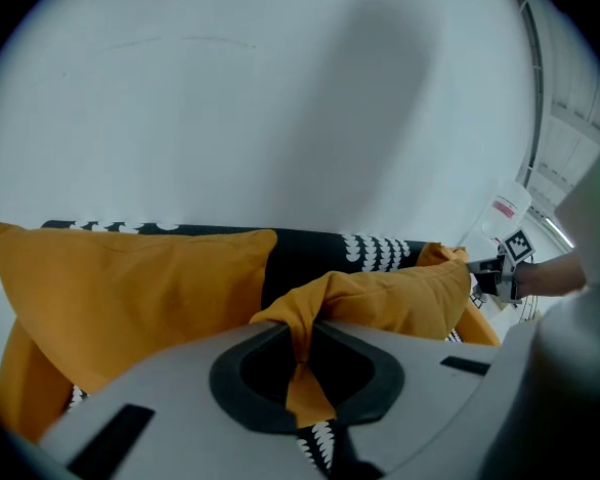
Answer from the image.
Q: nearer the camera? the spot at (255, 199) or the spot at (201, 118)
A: The spot at (201, 118).
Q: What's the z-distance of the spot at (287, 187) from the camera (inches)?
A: 10.5 inches.
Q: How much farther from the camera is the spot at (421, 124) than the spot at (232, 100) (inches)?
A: 3.9 inches.
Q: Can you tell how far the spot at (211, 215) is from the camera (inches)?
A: 9.8 inches.
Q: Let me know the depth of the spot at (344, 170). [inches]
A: 11.1 inches.
